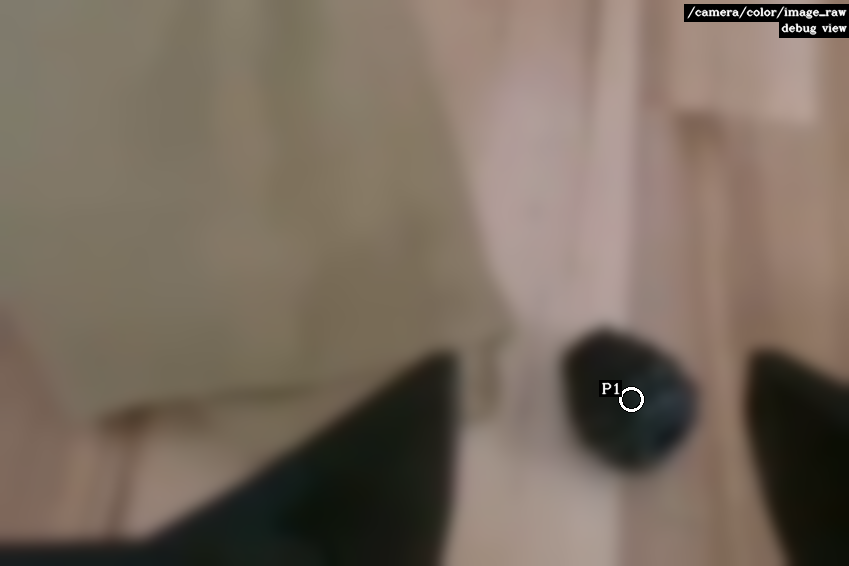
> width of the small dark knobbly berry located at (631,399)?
2.7 centimeters
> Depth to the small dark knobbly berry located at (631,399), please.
13.4 centimeters
